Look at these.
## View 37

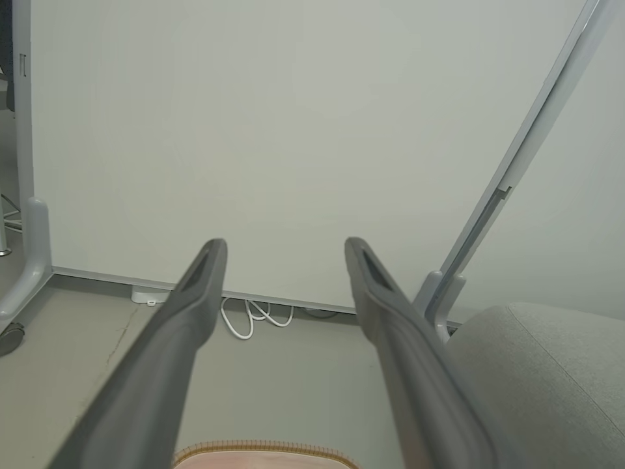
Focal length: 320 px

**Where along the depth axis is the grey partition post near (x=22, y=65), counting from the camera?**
It's 497mm away.

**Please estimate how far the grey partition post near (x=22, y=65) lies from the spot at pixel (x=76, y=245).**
They're about 364mm apart.

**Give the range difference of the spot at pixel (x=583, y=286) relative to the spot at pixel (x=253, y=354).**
It's 265mm farther away.

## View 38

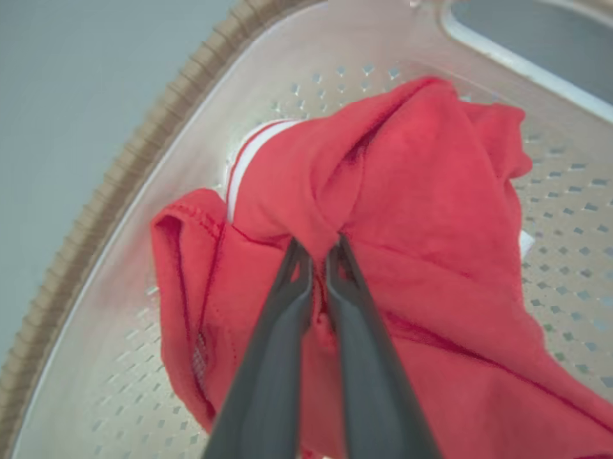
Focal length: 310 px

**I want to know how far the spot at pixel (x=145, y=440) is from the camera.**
194mm.

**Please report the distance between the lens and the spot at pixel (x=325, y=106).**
I'd say 174mm.

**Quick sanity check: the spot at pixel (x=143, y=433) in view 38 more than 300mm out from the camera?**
No

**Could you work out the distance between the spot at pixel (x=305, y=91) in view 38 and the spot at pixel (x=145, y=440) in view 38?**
Just about 226mm.

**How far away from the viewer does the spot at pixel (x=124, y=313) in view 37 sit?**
Estimated at 739mm.

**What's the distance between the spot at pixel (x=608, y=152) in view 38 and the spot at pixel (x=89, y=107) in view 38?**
Looks like 278mm.

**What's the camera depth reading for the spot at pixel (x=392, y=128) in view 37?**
The camera is 668mm from the spot at pixel (x=392, y=128) in view 37.

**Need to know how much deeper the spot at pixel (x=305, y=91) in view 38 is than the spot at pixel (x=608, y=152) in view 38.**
Approximately 43mm.

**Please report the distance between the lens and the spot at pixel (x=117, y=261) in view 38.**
Roughly 147mm from the viewpoint.

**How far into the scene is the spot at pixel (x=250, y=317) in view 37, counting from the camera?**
851mm.

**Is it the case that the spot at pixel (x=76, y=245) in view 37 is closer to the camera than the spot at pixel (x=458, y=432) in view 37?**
No

